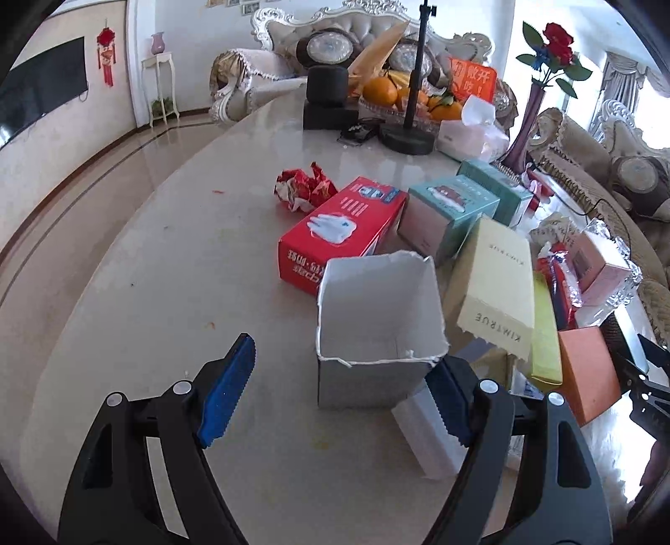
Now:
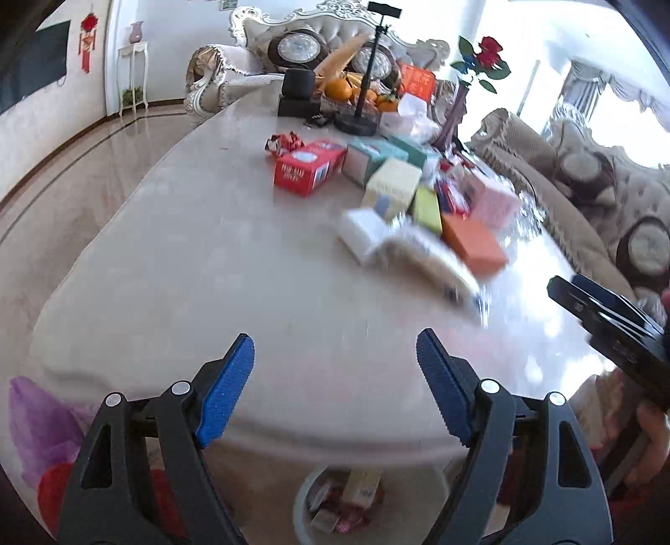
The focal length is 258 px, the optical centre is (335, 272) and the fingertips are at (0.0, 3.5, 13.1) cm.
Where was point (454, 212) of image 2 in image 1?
[569, 317]
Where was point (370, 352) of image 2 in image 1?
out of view
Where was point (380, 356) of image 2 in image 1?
out of view
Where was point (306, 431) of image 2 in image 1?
out of view
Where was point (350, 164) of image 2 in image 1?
[412, 223]
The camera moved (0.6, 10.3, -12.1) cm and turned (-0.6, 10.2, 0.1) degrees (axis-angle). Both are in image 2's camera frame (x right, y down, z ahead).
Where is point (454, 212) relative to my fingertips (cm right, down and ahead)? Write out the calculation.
In image 1: (569, 317)
Lens distortion: too large to triangulate
Depth: about 28.1 cm
Right of the camera: about 14.4 cm
Down from the camera: about -7.2 cm
From the fingertips = (right, down, depth) - fingertips = (14.4, -7.2, 28.1) - (0.0, 3.5, 13.1) = (14.4, -10.7, 15.0) cm
Would the fingertips close on that exact spot? no
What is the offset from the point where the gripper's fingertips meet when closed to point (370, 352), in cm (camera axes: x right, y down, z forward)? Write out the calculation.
In image 1: out of view, so can't triangulate
Depth: about 16.6 cm
Right of the camera: about 2.4 cm
Down from the camera: about 5.4 cm
From the fingertips = (right, down, depth) - fingertips = (2.4, 5.4, 16.6) - (0.0, 3.5, 13.1) = (2.4, 1.9, 3.5) cm
Would the fingertips close on that exact spot? no
